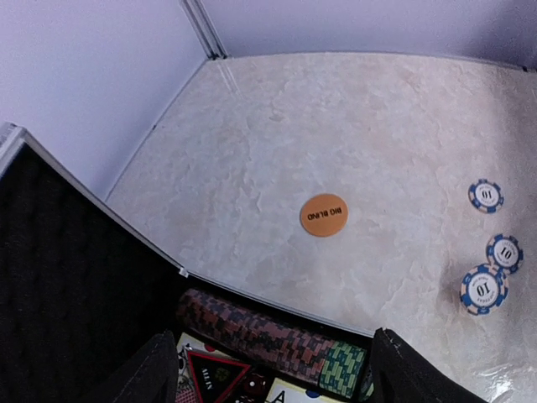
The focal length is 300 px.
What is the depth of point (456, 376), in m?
0.179
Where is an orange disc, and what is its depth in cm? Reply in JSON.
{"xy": [325, 213], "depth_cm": 29.9}
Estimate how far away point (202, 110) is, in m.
0.478
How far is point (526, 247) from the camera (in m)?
0.208
